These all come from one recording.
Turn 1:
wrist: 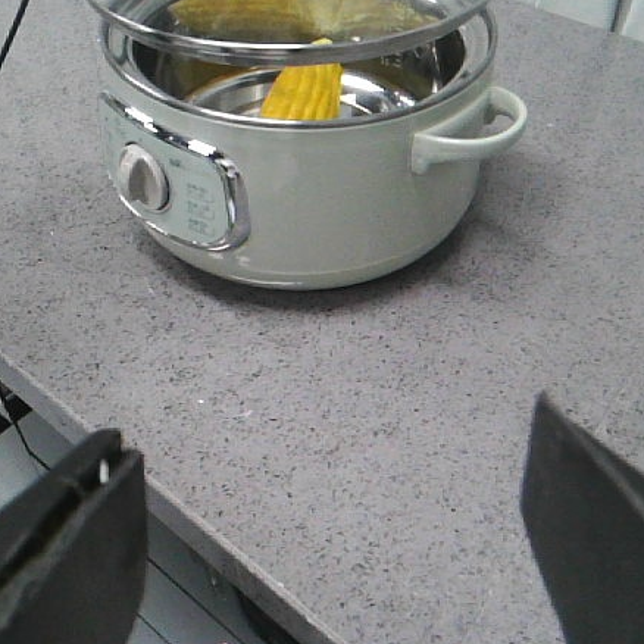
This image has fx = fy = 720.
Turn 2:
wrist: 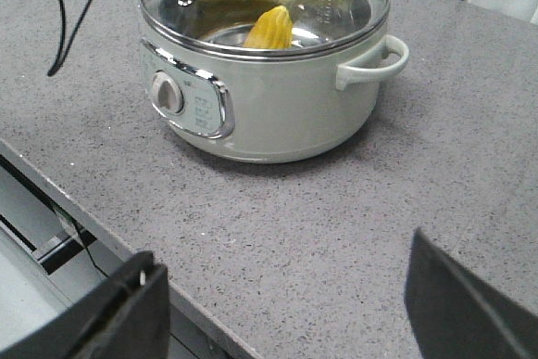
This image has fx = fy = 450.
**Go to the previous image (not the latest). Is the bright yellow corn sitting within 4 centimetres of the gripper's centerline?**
yes

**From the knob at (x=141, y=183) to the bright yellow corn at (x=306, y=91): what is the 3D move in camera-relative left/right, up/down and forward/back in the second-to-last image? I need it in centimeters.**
right by 9.1 centimetres, up by 6.7 centimetres, forward by 6.2 centimetres

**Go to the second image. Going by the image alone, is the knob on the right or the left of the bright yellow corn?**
left

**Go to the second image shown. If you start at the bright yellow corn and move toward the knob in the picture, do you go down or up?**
down

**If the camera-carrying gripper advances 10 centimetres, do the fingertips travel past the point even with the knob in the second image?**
no

